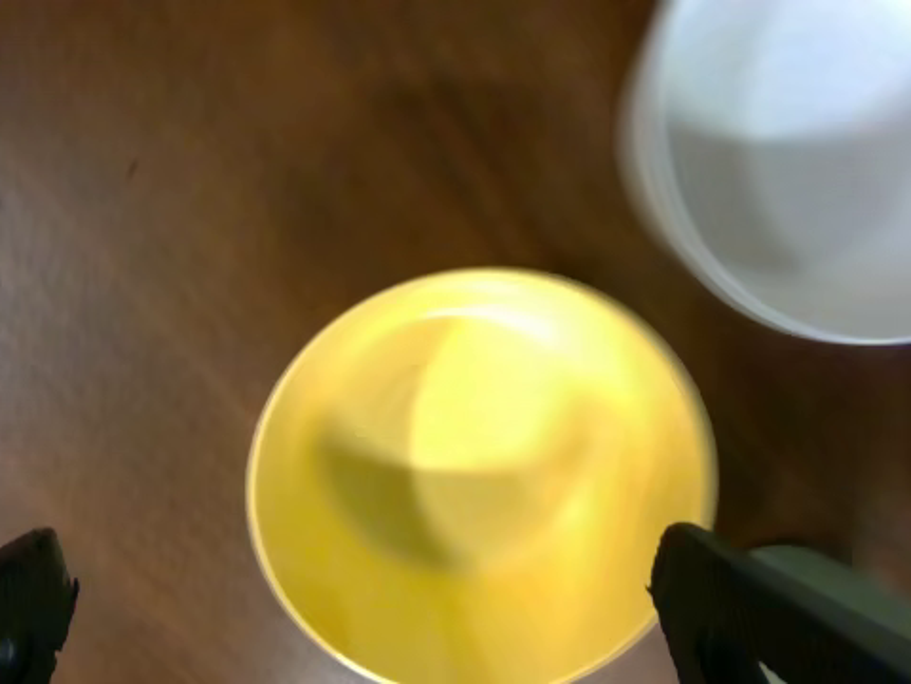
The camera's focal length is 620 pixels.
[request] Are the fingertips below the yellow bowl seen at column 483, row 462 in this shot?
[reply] Yep.
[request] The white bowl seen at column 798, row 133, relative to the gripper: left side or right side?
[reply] Right.
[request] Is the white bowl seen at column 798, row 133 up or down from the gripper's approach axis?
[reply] Up.
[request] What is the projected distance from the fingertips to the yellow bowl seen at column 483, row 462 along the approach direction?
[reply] 9.8 cm.
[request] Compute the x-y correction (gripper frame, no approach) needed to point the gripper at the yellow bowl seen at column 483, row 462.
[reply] Right by 3.9 cm, down by 5.5 cm.
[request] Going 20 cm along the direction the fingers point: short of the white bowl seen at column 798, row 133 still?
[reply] Nope.
